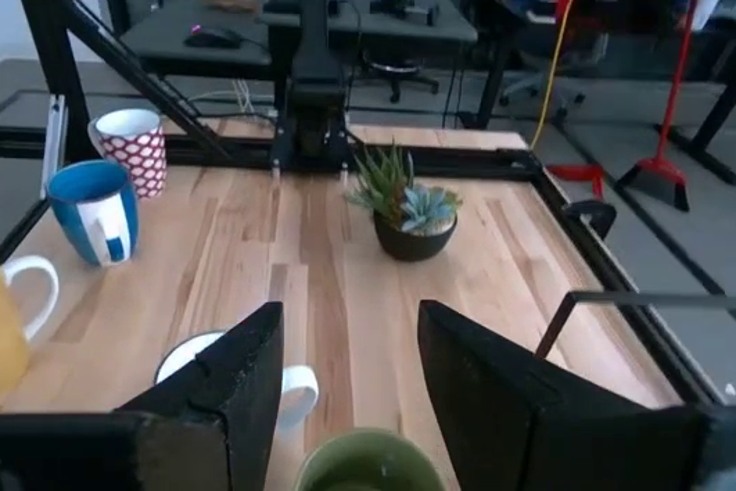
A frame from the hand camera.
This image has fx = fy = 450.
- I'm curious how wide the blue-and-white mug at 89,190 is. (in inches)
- 3 in
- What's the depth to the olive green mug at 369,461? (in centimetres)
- 31 cm
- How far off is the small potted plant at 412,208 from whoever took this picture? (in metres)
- 0.50 m
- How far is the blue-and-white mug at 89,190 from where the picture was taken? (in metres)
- 0.51 m
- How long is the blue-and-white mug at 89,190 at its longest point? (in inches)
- 5 in
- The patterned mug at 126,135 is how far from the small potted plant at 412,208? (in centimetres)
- 37 cm
